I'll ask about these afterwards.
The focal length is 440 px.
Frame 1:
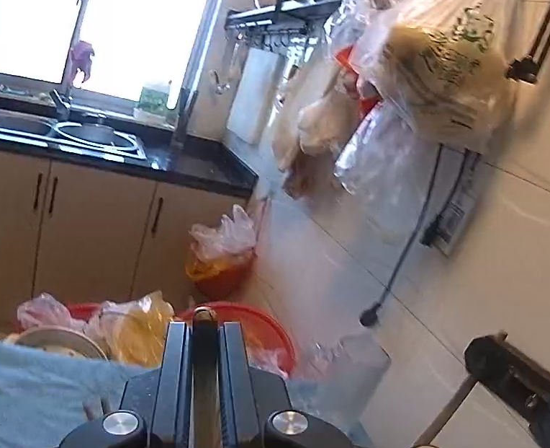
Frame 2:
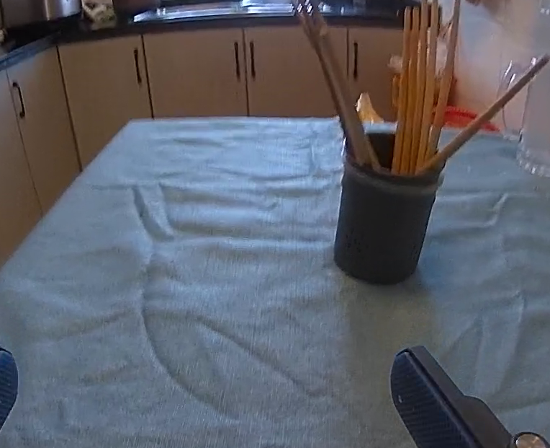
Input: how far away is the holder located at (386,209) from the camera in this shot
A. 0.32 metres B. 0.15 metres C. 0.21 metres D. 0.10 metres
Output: A.
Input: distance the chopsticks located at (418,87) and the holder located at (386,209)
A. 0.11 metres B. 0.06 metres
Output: A.
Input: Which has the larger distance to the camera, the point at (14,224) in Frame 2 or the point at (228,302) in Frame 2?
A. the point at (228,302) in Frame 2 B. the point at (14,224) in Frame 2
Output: B.
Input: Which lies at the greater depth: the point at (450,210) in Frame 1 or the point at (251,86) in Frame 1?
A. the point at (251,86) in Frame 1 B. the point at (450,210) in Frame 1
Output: A.
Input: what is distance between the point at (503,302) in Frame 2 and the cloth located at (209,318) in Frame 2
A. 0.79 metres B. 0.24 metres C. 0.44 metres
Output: B.
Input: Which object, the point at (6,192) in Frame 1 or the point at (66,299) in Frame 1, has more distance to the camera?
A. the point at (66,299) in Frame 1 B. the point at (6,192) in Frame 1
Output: A.
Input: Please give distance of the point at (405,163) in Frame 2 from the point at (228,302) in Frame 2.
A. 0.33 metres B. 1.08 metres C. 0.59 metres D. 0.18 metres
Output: D.
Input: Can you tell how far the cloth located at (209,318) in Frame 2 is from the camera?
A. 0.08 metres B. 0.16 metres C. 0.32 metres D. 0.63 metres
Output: C.
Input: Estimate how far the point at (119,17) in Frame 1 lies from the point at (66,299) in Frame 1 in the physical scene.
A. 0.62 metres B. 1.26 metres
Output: B.
